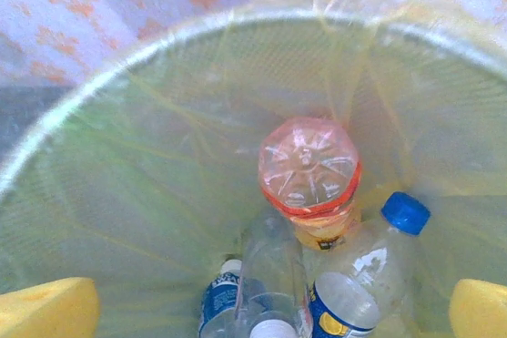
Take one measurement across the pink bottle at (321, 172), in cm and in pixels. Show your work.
Real span ≈ 5.9 cm
Opposite edges: (277, 208), (355, 147)
Span in pixels = √((355 − 277)² + (208 − 147)²) = 99 px
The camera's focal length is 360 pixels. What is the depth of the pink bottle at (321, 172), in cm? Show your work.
Distance = focal length × real span ÷ span in pixels = 360 × 5.9 ÷ 99 = 21.5 cm
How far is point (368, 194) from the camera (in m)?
0.282
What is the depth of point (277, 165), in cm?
22.1
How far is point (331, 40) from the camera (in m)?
0.157
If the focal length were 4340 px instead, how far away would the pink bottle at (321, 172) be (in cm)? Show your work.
Distance = focal length × real span ÷ span in pixels = 4340 × 5.9 ÷ 99 = 258.6 cm
